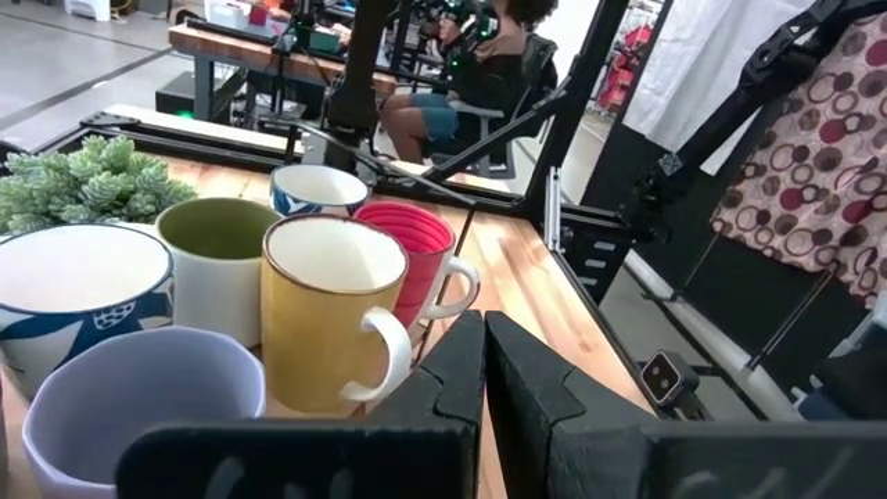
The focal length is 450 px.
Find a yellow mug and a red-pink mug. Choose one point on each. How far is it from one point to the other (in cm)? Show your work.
Yellow mug: at (334, 262), depth ≈ 30.9 cm
Red-pink mug: at (417, 228), depth ≈ 40.3 cm
Offset in the image plane ≈ 5.9 cm
Depth offset = 40.3 − 30.9 = 9.4 cm
Distance = √(offset in the image plane² + depth offset²) = √(5.9² + 9.4²) = 11.1 cm
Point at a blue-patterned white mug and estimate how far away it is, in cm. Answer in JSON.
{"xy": [88, 272], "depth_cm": 23.7}
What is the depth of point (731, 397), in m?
2.031
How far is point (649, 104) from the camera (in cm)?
264.7
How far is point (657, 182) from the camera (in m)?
0.846
